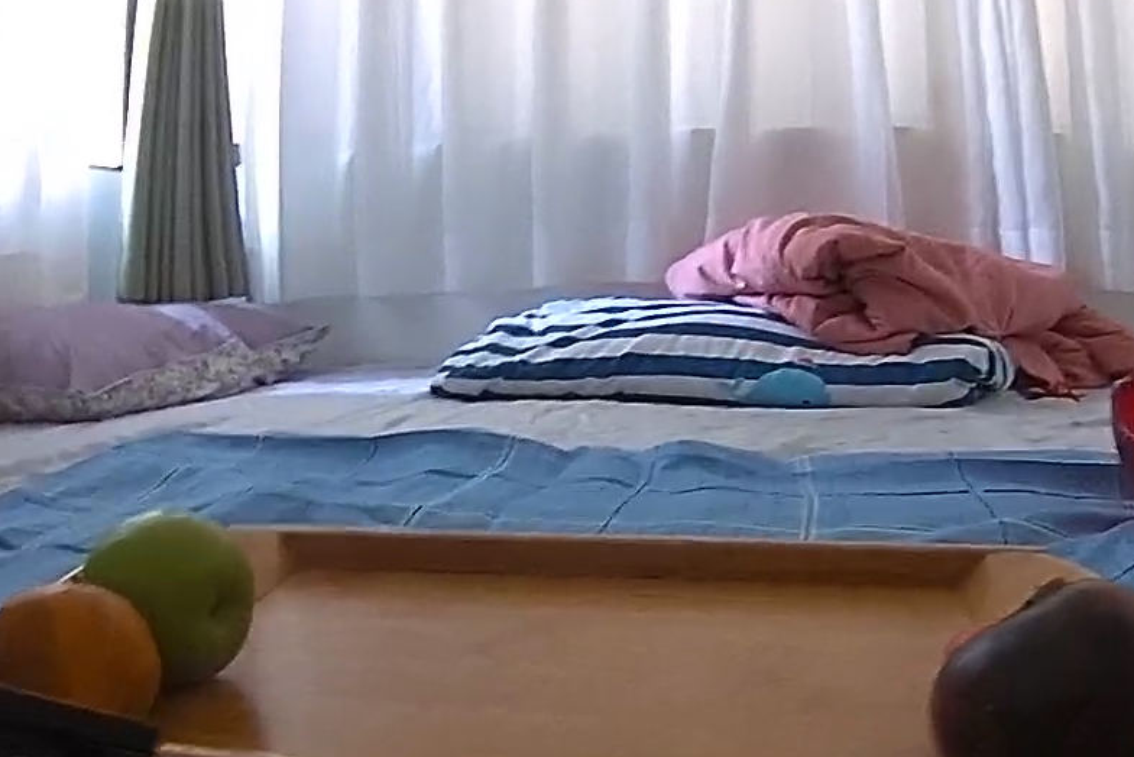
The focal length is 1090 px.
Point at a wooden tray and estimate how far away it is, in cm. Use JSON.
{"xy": [731, 699], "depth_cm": 33.7}
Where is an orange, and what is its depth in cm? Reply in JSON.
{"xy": [71, 640], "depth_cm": 26.3}
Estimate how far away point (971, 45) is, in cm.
165.8
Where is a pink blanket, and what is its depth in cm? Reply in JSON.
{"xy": [867, 288], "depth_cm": 126.7}
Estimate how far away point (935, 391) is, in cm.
121.9
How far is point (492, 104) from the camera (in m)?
1.798
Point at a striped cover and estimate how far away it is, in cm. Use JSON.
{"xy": [570, 346], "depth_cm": 134.1}
